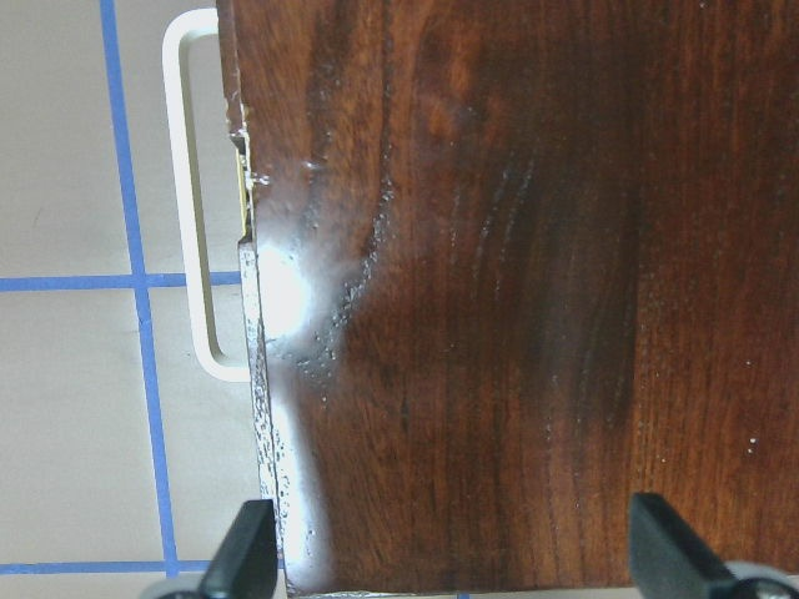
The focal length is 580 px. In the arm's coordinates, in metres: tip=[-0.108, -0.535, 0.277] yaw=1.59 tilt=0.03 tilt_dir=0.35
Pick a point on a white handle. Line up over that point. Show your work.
White handle: at (192, 25)
Where the gripper would land: (434, 422)
Gap right in the picture ≈ -0.098 m
Gap up in the picture ≈ 0.165 m
Picture right, in the arm's axes = (cos(yaw), sin(yaw)) = (cos(1.59), sin(1.59)) = (-0.019, 1.000)
Picture up, in the arm's axes = (-sin(yaw), cos(yaw)) = (-1.000, -0.019)
Move = gap right · picture right + gap up · picture up = -0.098 · (-0.019, 1.000) + 0.165 · (-1.000, -0.019) = (-0.163, -0.101) m
Goal = tip + move = (-0.108, -0.535) + (-0.163, -0.101) = (-0.271, -0.636) m
Length of the move = √((-0.163)² + (-0.101)²) = 0.192 m
Lined up before the move (within 0.02 m)? 0.192 ≥ 0.02, so no
